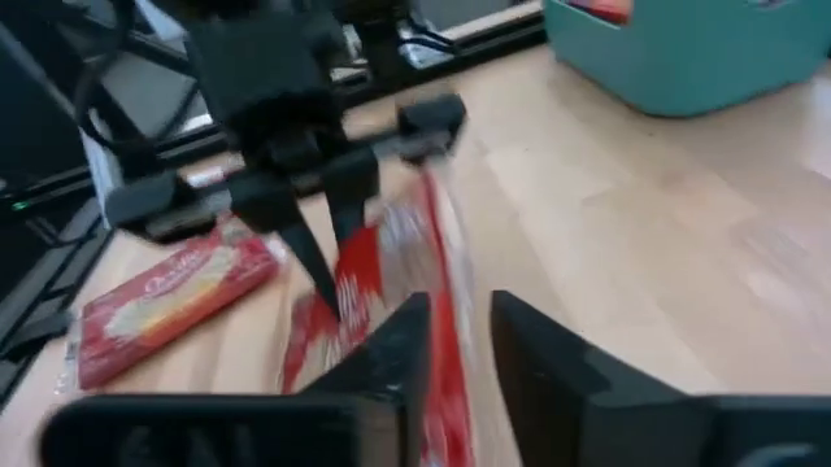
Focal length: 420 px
Nudging the red popcorn packet at column 131, row 322 sideways with fingers on its right side in the camera's view: toward the gripper or away from the gripper? Return JSON.
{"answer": "away from the gripper"}
Would the red popcorn packet at column 131, row 322 sit on the right once the photo is rotated through 180 degrees? Return JSON.
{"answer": "yes"}
